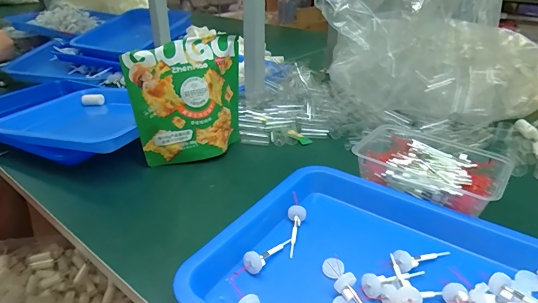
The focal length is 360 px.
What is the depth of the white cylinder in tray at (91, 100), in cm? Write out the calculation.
Edge pixels: (80, 100), (105, 99)
Physical size ≈ 4.8 cm
Size in pixels = √((105 − 80)² + (100 − 99)²) = 25 px
Distance = focal length × physical size / size in pixels = 360 × 4.8 / 25 = 69.1 cm
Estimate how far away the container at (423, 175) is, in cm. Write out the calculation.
Edge pixels: (352, 147), (504, 191)
Physical size ≈ 20.6 cm
Size in pixels = √((504 − 352)² + (191 − 147)²) = 158 px
Distance = focal length × physical size / size in pixels = 360 × 20.6 / 158 = 46.9 cm
